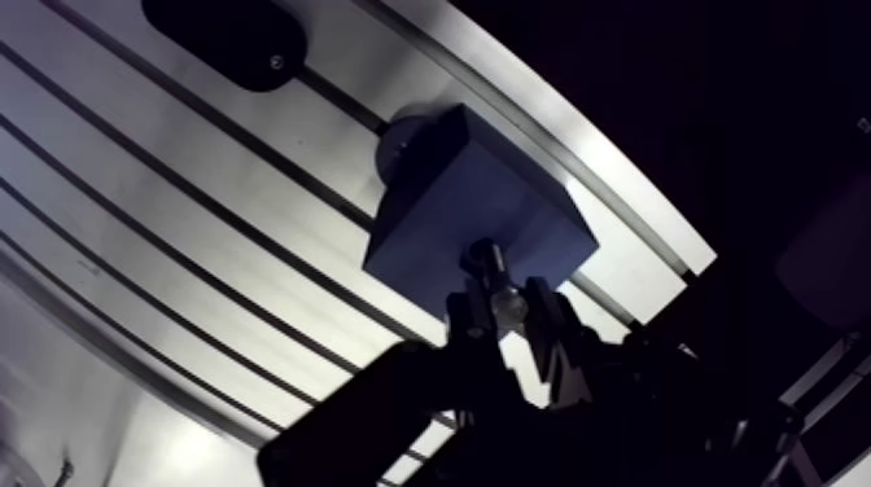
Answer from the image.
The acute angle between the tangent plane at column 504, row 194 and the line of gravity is 88°.
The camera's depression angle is 62°.
